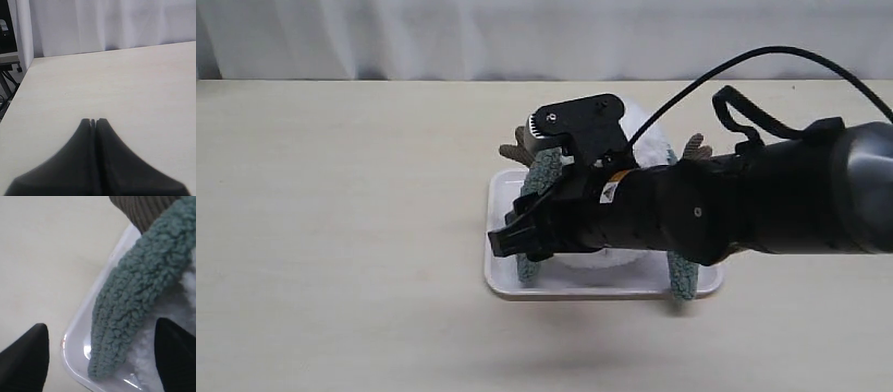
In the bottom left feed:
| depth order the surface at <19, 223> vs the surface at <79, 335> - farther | the surface at <19, 223> |
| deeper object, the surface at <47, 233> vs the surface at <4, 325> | the surface at <47, 233> |
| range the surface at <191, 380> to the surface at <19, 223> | 29.6cm |
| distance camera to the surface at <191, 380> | 8.2cm |
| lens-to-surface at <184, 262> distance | 10.7cm |
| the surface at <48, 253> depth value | 28.9cm |
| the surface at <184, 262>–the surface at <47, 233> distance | 23.0cm |
